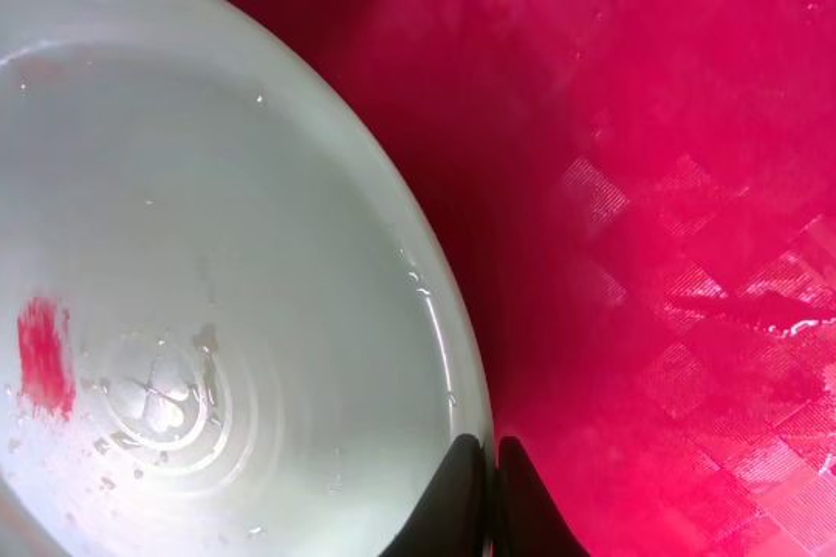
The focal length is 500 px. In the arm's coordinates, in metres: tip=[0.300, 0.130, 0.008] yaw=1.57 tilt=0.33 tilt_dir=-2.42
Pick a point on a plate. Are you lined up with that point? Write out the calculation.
Plate: pixel (198, 232)
Going straight down, the gripper lands at: (499, 427)
Gap right in the picture ≈ -0.071 m
Gap up in the picture ≈ 0.041 m
Picture right, in the arm's axes = (cos(yaw), sin(yaw)) = (cos(1.57), sin(1.57)) = (0.001, 1.000)
Picture up, in the arm's axes = (-sin(yaw), cos(yaw)) = (-1.000, 0.001)
Move = gap right × picture right + gap up × picture up = -0.071 × (0.001, 1.000) + 0.041 × (-1.000, 0.001) = (-0.041, -0.071) m
Goal = tip + move = (0.300, 0.130) + (-0.041, -0.071) = (0.259, 0.059) m
Distance to move = √((-0.041)² + (-0.071)²) = 0.082 m
Lined up (within 0.02 m)? 0.082 ≥ 0.02, so no
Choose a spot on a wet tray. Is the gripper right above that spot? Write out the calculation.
Wet tray: pixel (739, 232)
Going straight down, the gripper lands at: (499, 427)
Gap right in the picture ≈ 0.043 m
Gap up in the picture ≈ 0.043 m
Picture right, in the arm's axes = (cos(yaw), sin(yaw)) = (cos(1.57), sin(1.57)) = (0.001, 1.000)
Picture up, in the arm's axes = (-sin(yaw), cos(yaw)) = (-1.000, 0.001)
Move = gap right × picture right + gap up × picture up = 0.043 × (0.001, 1.000) + 0.043 × (-1.000, 0.001) = (-0.043, 0.043) m
Goal = tip + move = (0.300, 0.130) + (-0.043, 0.043) = (0.257, 0.173) m
Distance to move = √((-0.043)² + 0.043²) = 0.061 m
Lined up (within 0.02 m)? 0.061 ≥ 0.02, so no
